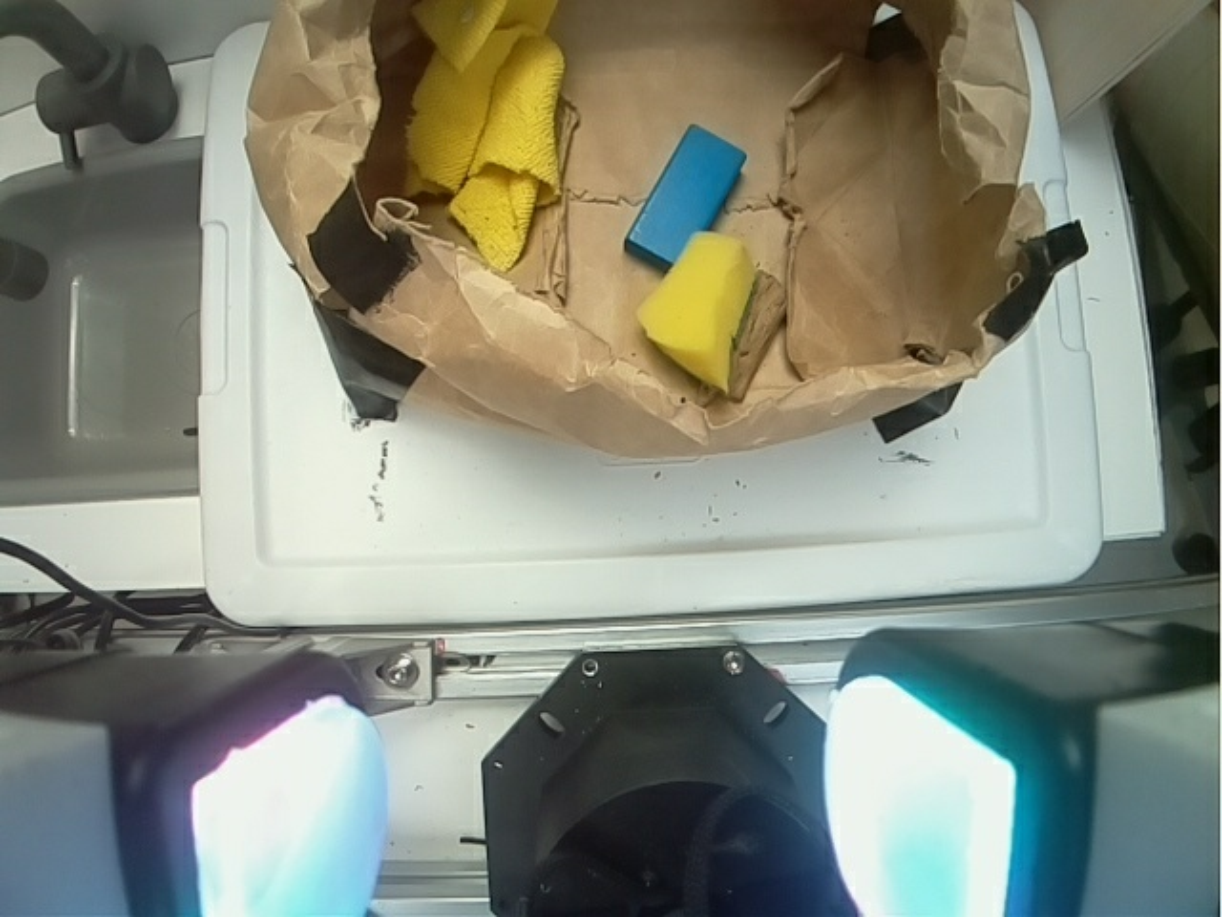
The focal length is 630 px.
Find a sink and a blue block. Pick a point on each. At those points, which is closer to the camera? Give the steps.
Sink: at (96, 344), depth ≈ 32.7 cm
Blue block: at (684, 193), depth ≈ 27.1 cm
Compare the depths: 27.1 < 32.7
Answer: blue block
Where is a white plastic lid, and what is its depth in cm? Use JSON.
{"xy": [667, 514], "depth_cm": 27.9}
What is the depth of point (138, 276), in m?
0.33
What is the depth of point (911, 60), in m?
0.26
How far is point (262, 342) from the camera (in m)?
0.29
